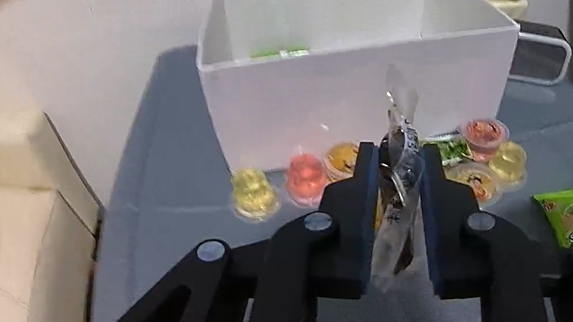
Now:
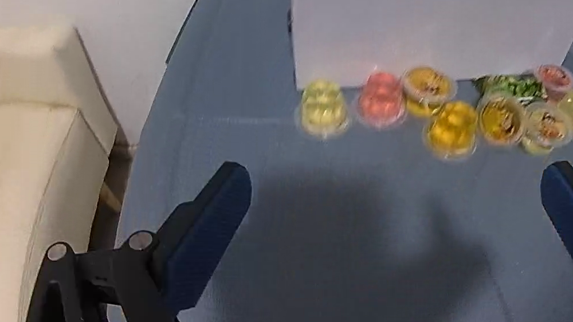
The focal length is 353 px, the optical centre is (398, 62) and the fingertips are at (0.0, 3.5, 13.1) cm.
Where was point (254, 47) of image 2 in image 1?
[194, 135]
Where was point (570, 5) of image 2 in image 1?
[492, 57]
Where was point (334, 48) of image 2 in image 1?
[258, 137]
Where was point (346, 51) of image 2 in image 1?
[270, 137]
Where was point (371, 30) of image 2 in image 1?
[284, 117]
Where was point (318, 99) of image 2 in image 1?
[248, 186]
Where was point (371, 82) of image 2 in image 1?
[293, 166]
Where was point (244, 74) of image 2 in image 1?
[185, 164]
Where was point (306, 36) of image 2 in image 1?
[228, 131]
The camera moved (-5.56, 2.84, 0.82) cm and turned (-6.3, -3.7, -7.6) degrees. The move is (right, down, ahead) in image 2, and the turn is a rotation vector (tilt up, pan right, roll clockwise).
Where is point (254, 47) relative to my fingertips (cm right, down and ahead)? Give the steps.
Same point in image 1: (194, 135)
Lens distortion: too large to triangulate
Estimated depth ≈ 33.3 cm
Right of the camera ≈ -14.5 cm
Down from the camera ≈ -1.5 cm
From the fingertips = (right, down, depth) − fingertips = (-14.5, -1.5, 33.3) − (0.0, 3.5, 13.1) = (-14.5, -5.0, 20.2) cm
Between the fingers? no
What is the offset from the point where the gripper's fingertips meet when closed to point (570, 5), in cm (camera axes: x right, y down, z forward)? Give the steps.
Same point in image 1: (492, 57)
Lens distortion: too large to triangulate
Estimated depth ≈ 31.0 cm
Right of the camera ≈ 16.7 cm
Down from the camera ≈ -5.5 cm
From the fingertips = (right, down, depth) − fingertips = (16.7, -5.5, 31.0) − (0.0, 3.5, 13.1) = (16.7, -9.0, 17.9) cm
Between the fingers? no
